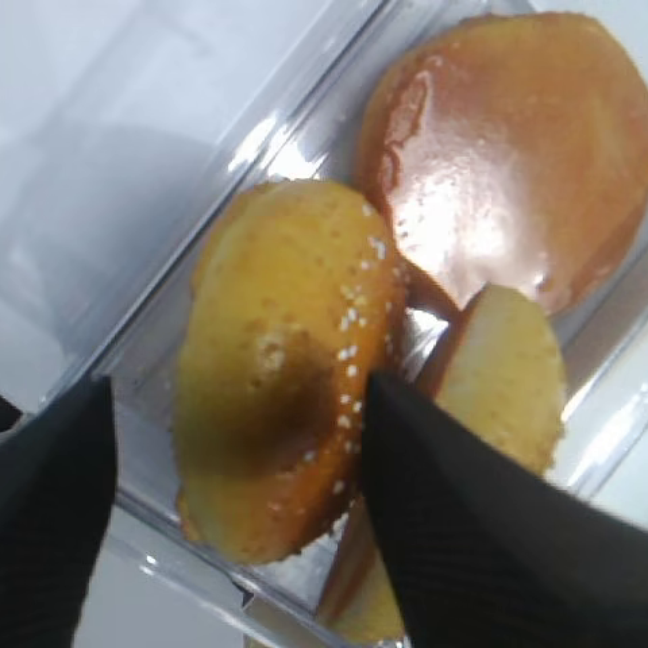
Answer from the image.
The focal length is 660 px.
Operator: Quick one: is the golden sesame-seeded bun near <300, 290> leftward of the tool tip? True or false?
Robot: false
